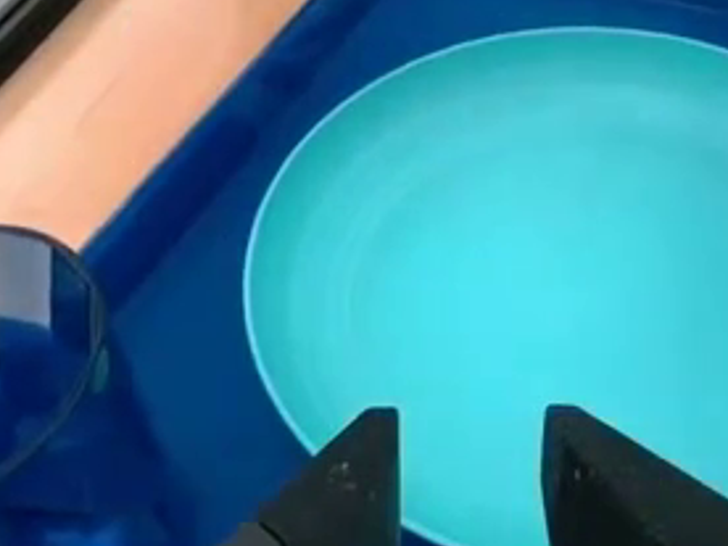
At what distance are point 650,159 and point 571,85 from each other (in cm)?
4.7

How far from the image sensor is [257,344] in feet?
0.98

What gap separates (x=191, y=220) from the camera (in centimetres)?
38.4

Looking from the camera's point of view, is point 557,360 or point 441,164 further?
point 441,164

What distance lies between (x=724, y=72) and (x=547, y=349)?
0.14m

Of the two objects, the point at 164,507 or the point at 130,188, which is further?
the point at 130,188

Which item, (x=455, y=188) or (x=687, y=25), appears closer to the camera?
(x=455, y=188)

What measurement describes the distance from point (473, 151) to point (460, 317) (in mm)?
80

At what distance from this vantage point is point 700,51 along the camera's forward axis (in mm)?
353

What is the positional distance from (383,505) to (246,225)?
0.31 metres

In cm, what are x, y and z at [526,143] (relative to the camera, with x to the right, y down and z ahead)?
(7.0, -5.5, 36.8)

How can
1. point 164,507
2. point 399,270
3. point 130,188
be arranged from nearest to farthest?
1. point 164,507
2. point 399,270
3. point 130,188

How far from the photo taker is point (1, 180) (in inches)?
16.75

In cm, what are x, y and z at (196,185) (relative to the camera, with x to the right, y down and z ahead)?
(-7.5, -3.9, 38.7)

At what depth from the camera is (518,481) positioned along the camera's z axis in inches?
11.24

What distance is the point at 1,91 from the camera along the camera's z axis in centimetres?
47.0

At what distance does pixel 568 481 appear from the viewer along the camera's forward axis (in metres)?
0.09

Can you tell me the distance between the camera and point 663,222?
0.34 m

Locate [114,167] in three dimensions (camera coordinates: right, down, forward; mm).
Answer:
(-121, -51, 421)

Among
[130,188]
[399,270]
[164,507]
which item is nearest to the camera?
[164,507]

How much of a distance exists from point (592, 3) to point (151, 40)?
0.24 metres

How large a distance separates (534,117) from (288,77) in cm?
13.2

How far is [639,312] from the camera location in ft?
1.06
